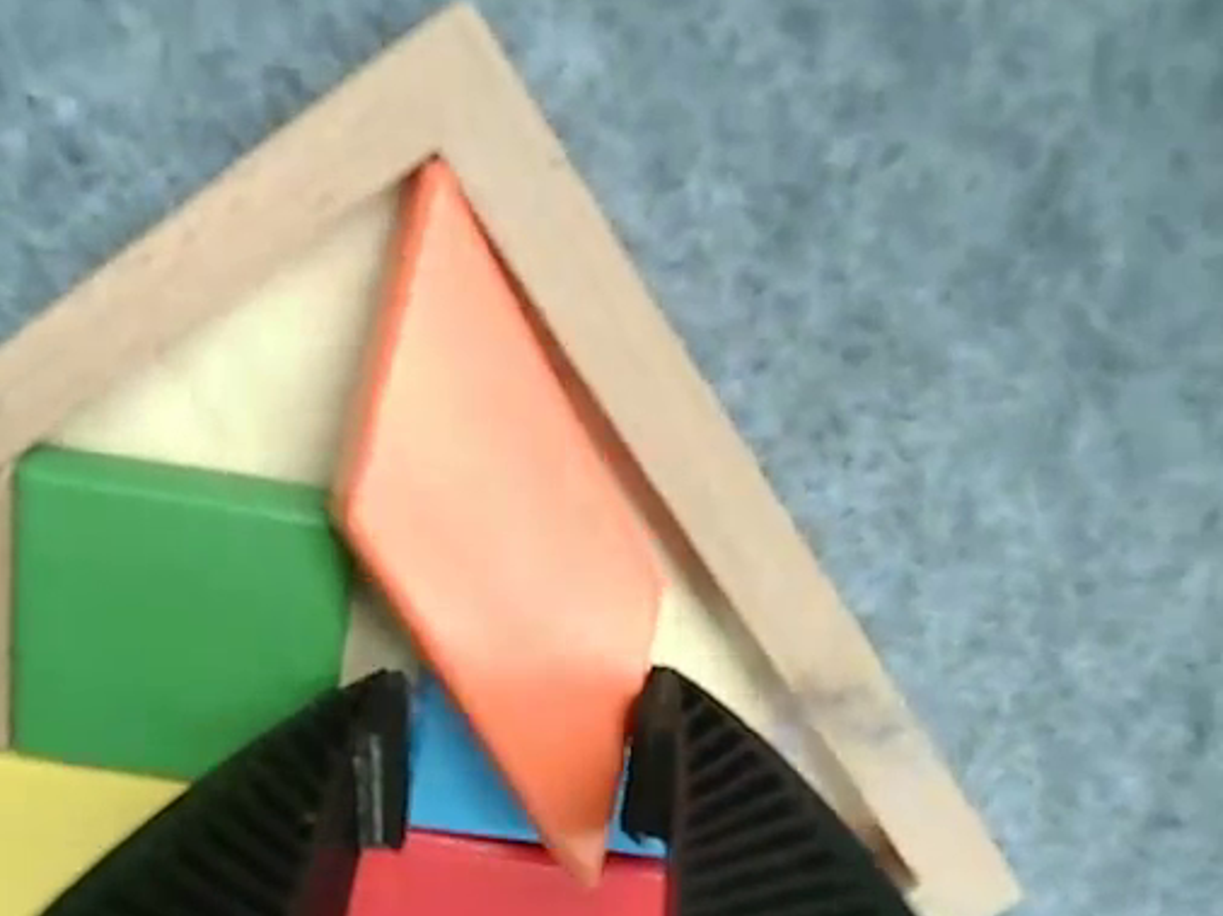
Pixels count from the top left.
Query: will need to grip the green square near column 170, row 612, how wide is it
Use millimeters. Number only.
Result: 35
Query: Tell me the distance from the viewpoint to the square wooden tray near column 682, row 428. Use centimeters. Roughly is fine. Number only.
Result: 11
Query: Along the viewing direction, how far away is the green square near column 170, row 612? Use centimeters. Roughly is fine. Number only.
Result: 12
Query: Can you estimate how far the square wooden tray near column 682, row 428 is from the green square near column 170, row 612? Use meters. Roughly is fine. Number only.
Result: 0.06
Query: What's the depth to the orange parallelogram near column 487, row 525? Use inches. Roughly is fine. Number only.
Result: 4
